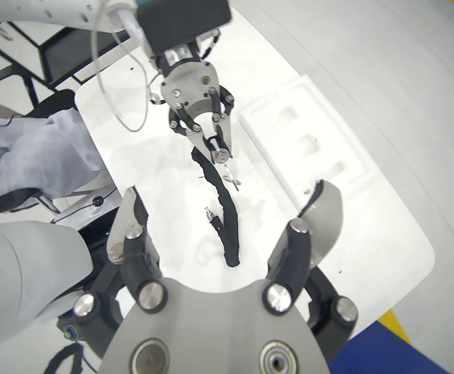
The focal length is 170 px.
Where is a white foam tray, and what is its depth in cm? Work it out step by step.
Pixel: (305, 140)
Opposite edges: (272, 169), (345, 121)
Apparent size = sqrt((345 - 272)^2 + (169 - 121)^2) = 87 px
Physical size ≈ 22.1 cm
Depth = focal length * physical size / apparent size = 170 * 22.1 / 87 = 43.2 cm
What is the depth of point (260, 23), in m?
1.201
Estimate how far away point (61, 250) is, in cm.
35.9
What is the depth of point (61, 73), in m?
0.788
